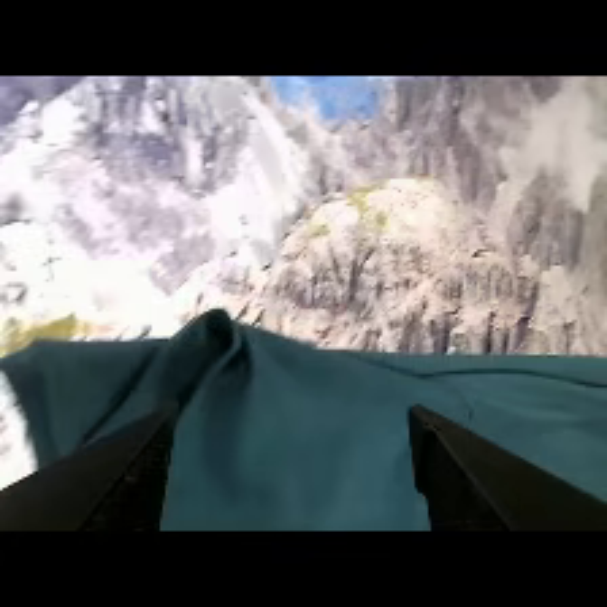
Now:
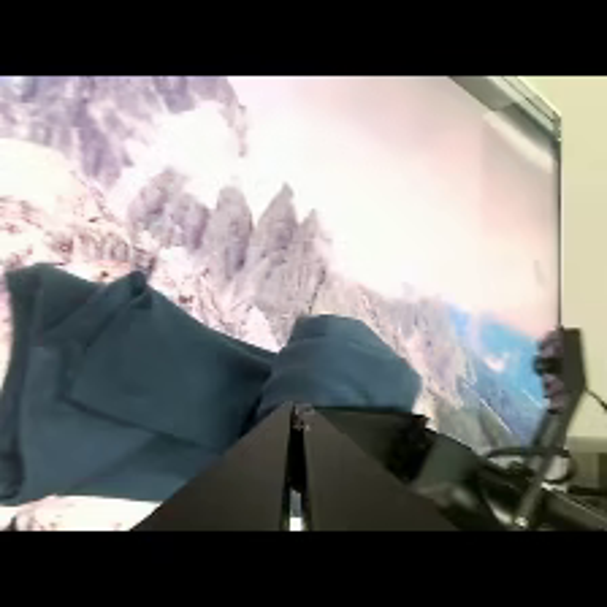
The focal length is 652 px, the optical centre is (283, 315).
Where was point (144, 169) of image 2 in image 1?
[518, 179]
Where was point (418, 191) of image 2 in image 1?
out of view
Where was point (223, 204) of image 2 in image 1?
[596, 203]
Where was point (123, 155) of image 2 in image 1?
[497, 169]
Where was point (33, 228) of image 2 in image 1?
[426, 278]
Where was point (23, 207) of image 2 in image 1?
[412, 255]
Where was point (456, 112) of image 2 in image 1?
out of view
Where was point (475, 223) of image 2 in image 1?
out of view
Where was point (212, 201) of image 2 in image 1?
[585, 202]
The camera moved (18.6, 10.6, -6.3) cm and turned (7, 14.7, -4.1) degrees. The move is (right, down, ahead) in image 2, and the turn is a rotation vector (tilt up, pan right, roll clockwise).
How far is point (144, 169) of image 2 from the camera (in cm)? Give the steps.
Match in image 1: (518, 179)
Lens distortion: small
Without the rotation = (518, 179) rotated by (-7, -14.7, 4.1) degrees = (345, 276)
Parallax in x = 345 - 144 = 201 px
Pixels from centre = 345 - 283 = 62 px
Depth = (focal length * move right - pixels from centre * move ahead) / parallax = (652 * 18.6 - 62 * (-6.3)) / 201 = (12127.2 - (-390.6)) / 201 = 12517.8 / 201 = 62.3 cm
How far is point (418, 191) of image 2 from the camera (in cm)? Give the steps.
Match in image 1: out of view, so can't triangulate
Depth by eye ≈ 95.3 cm
